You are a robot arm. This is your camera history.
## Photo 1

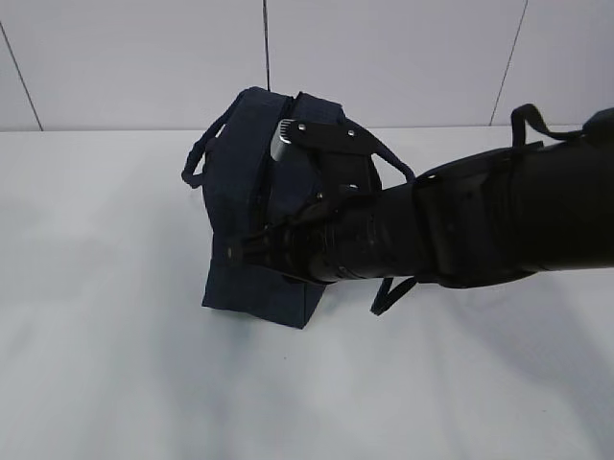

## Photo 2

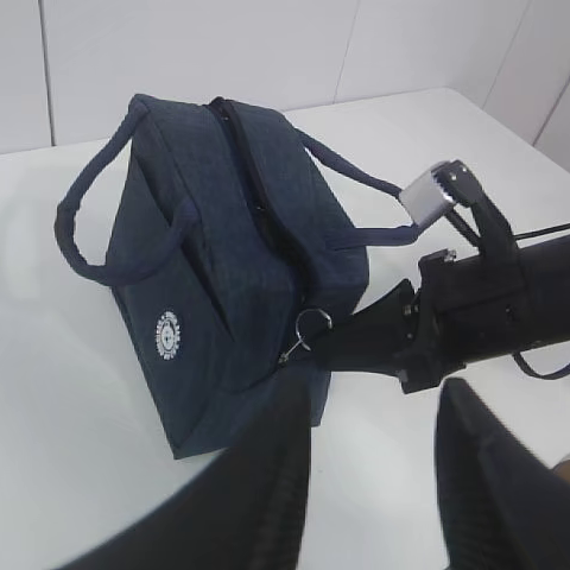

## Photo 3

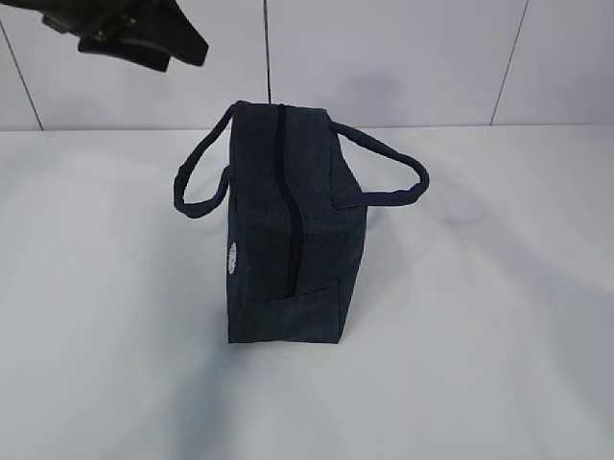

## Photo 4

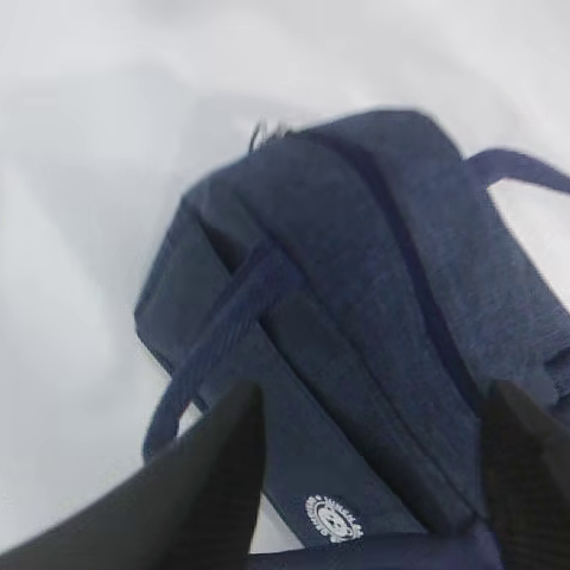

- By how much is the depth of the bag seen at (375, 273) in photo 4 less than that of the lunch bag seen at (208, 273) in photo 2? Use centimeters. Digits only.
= 14.0
